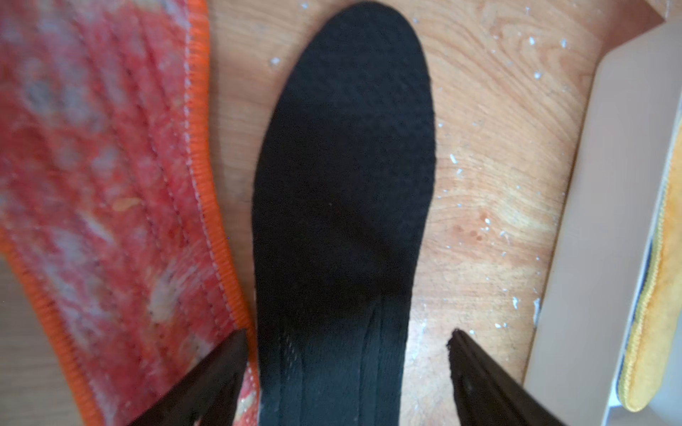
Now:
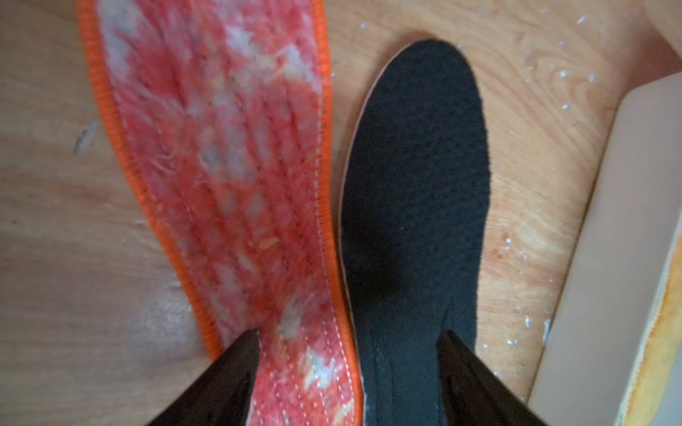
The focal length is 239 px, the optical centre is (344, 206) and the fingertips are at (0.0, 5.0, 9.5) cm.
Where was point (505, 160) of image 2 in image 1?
[475, 137]
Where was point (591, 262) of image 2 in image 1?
[578, 239]
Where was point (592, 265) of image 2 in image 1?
[578, 239]
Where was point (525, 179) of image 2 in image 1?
[499, 155]
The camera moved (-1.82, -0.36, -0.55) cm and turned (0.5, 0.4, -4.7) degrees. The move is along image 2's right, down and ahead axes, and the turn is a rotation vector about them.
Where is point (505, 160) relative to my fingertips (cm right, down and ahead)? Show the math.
Same point in image 1: (475, 137)
Lens distortion: small
Without the rotation = (475, 137) rotated by (-0.5, -0.4, 4.7) degrees = (478, 150)
Shift in x = 478 - 505 = -27 px
Pixels from centre = 478 - 344 = 134 px
Depth = (focal length * move right - pixels from centre * move ahead) / shift = (239 * (-1.82) - 134 * (-0.55)) / (-27) = (-434.98 - (-73.7)) / (-27) = -361.28 / (-27) = 13.4 cm
Right of the camera: about 9.0 cm
Down from the camera: about -2.4 cm
From the fingertips = (right, down, depth) - fingertips = (9.0, -2.4, 13.4) - (0.0, 5.0, 9.5) = (9.0, -7.4, 3.9) cm
Between the fingers? no
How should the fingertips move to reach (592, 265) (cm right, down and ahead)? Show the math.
Same point in image 1: (578, 239)
Lens distortion: small
Without the rotation = (578, 239) rotated by (-0.5, -0.4, 4.7) degrees = (572, 260)
Shift in x = 572 - 592 = -20 px
Pixels from centre = 572 - 344 = 228 px
Depth = (focal length * move right - pixels from centre * move ahead) / shift = (239 * (-1.82) - 228 * (-0.55)) / (-20) = (-434.98 - (-125.4)) / (-20) = -309.58 / (-20) = 15.5 cm
Right of the camera = (x - centre x) * depth / focal length = (592 - 344) * 15.5 / 239 = 16.1 cm
Down from the camera = (y - centre y) * depth / focal length = (265 - 206) * 15.5 / 239 = 3.8 cm
From the fingertips = (right, down, depth) - fingertips = (16.1, 3.8, 15.5) - (0.0, 5.0, 9.5) = (16.1, -1.2, 6.0) cm
Between the fingers? no
